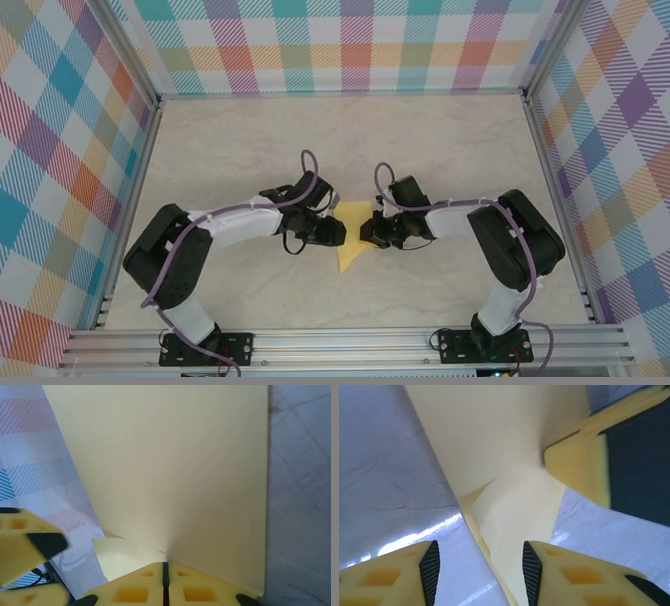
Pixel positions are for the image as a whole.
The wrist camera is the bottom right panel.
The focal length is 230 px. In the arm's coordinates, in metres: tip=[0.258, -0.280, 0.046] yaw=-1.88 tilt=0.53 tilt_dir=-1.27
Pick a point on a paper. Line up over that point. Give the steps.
Paper: at (511, 517)
Where the gripper would land: (455, 526)
Offset right in the image ≈ 0.034 m
Offset up in the image ≈ -0.002 m
Image right, in the arm's axes = (cos(yaw), sin(yaw)) = (cos(-1.88), sin(-1.88)) = (-0.304, -0.953)
Image up, in the arm's axes = (-sin(yaw), cos(yaw)) = (0.953, -0.304)
Move = offset right · image right + offset up · image up = 0.034 · (-0.304, -0.953) + (-0.002) · (0.953, -0.304) = (-0.012, -0.032) m
Target = tip + move = (0.258, -0.280) + (-0.012, -0.032) = (0.246, -0.312) m
Distance to move = √((-0.012)² + (-0.032)²) = 0.034 m
Lined up to begin with (within 0.02 m)? 0.034 ≥ 0.02, so no
